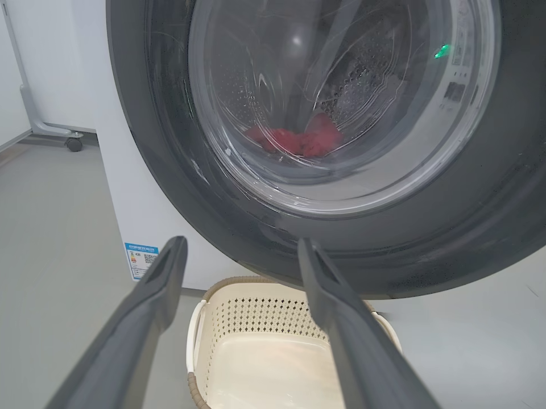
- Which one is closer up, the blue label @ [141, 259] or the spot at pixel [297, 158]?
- the spot at pixel [297, 158]
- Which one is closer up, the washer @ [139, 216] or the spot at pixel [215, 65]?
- the spot at pixel [215, 65]
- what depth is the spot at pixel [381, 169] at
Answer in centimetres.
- about 39.1 cm
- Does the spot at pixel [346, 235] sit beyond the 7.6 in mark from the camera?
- yes
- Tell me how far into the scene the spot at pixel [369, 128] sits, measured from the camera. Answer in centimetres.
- about 39.5 cm
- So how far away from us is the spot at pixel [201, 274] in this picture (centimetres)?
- about 52.7 cm
